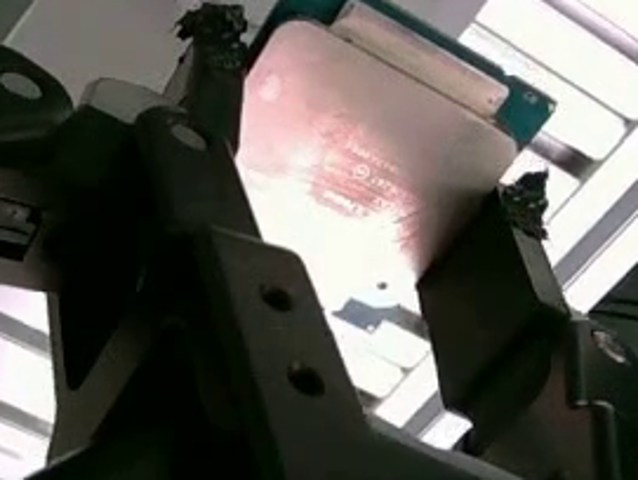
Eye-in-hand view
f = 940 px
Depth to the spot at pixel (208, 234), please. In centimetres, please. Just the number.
9.0
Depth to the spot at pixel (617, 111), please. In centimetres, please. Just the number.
29.0
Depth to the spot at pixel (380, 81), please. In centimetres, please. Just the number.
13.5
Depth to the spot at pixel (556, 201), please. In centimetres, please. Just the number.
30.7
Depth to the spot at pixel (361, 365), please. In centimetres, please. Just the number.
34.6
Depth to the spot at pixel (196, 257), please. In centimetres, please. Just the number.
8.8
